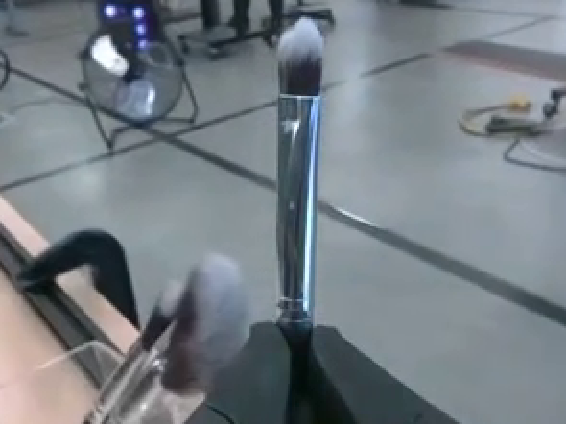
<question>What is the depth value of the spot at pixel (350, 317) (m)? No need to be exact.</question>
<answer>1.8</answer>
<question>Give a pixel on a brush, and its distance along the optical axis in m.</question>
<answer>(294, 181), 0.1 metres</answer>
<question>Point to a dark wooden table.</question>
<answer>dark wooden table not visible</answer>
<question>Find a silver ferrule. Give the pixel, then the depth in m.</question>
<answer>(294, 300), 0.1 metres</answer>
